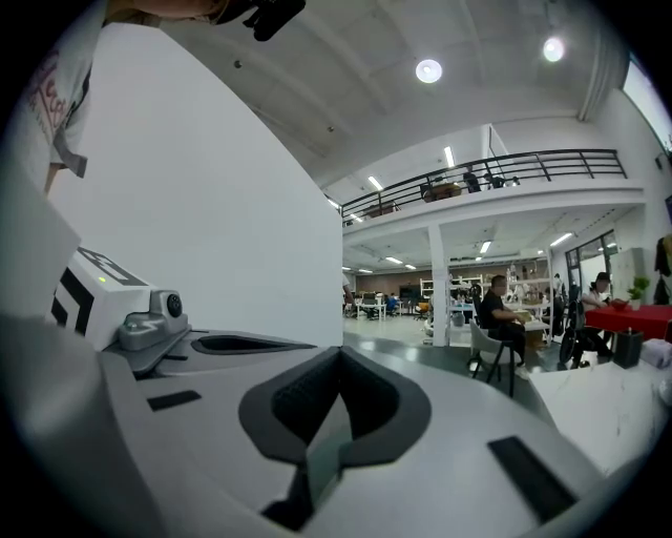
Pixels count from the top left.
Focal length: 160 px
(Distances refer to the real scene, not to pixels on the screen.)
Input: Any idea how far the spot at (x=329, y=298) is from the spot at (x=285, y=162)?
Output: 147 centimeters
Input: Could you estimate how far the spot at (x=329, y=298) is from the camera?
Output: 168 centimeters
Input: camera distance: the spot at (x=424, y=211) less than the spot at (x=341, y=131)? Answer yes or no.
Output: yes
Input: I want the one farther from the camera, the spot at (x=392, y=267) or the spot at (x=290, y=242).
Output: the spot at (x=392, y=267)
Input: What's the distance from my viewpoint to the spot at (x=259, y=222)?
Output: 111 centimeters
